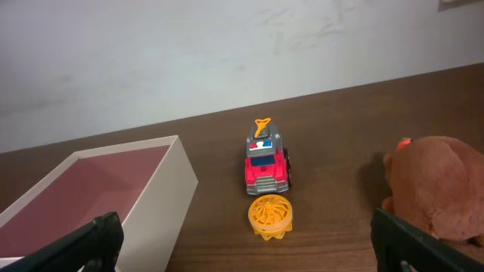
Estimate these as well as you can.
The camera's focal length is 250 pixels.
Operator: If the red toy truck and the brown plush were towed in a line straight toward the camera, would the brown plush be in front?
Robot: Yes.
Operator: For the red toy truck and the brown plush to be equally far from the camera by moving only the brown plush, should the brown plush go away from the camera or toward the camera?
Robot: Away from the camera.
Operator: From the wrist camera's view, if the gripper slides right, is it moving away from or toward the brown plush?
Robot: Toward.
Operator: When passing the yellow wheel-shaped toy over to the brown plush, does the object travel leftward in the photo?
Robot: No.
